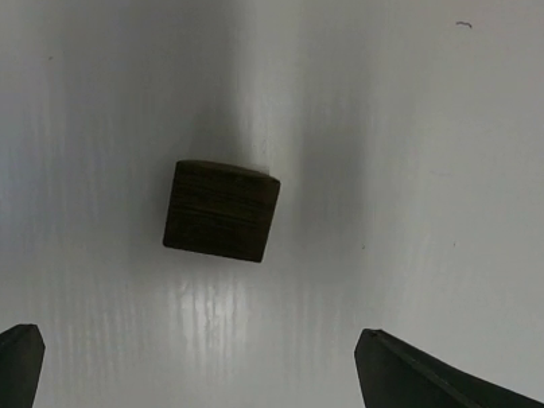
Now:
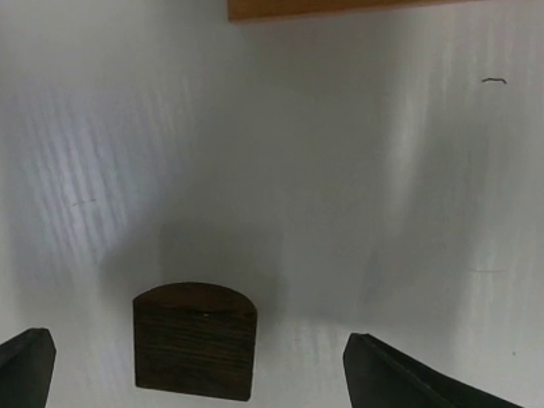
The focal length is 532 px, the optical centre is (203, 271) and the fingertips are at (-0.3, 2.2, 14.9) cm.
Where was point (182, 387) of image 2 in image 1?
[204, 246]
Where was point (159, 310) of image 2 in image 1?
[198, 171]
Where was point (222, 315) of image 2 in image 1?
[252, 180]
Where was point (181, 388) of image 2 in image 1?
[203, 248]
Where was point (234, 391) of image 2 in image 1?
[251, 251]
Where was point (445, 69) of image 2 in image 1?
[428, 10]
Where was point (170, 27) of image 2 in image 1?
out of view
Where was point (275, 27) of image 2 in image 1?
out of view
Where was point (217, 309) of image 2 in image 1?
[248, 175]
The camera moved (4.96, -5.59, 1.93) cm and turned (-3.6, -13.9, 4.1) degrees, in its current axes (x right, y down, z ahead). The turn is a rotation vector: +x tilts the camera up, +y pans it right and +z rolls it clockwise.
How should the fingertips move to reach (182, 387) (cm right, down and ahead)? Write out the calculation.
In image 1: (204, 246)
Lens distortion: small
Without the rotation = (204, 246) rotated by (3.6, 13.9, -4.1) degrees = (333, 206)
Disparity in y = 206 - 387 = -181 px
Pixels from centre = 206 - 271 = -65 px
Depth = (focal length * move down - pixels from centre * move ahead) / disparity = (532 * (-5.59) - (-65) * 1.93) / (-181) = (-2973.88 - (-125.45)) / (-181) = -2848.43 / (-181) = 15.7 cm
Right of the camera = (x - centre x) * depth / focal length = (182 - 203) * 15.7 / 532 = -0.6 cm
Down from the camera = (y - centre y) * depth / focal length = (387 - 271) * 15.7 / 532 = 3.4 cm
From the fingertips = (right, down, depth) - fingertips = (-0.6, 3.4, 15.7) - (-0.3, 2.2, 14.9) = (-0.3, 1.2, 0.8) cm
Between the fingers? maybe
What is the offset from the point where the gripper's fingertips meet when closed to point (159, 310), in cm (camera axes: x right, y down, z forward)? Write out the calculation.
In image 1: (198, 171)
Lens distortion: small
Without the rotation = (198, 171) rotated by (3.6, 13.9, -4.1) degrees = (321, 129)
Disparity in y = 129 - 310 = -181 px
Pixels from centre = 129 - 271 = -142 px
Depth = (focal length * move down - pixels from centre * move ahead) / disparity = (532 * (-5.59) - (-142) * 1.93) / (-181) = (-2973.88 - (-274.06)) / (-181) = -2699.82 / (-181) = 14.9 cm
Right of the camera = (x - centre x) * depth / focal length = (159 - 203) * 14.9 / 532 = -1.2 cm
Down from the camera = (y - centre y) * depth / focal length = (310 - 271) * 14.9 / 532 = 1.1 cm
From the fingertips = (right, down, depth) - fingertips = (-1.2, 1.1, 14.9) - (-0.3, 2.2, 14.9) = (-0.9, -1.1, 0.0) cm
Between the fingers? maybe
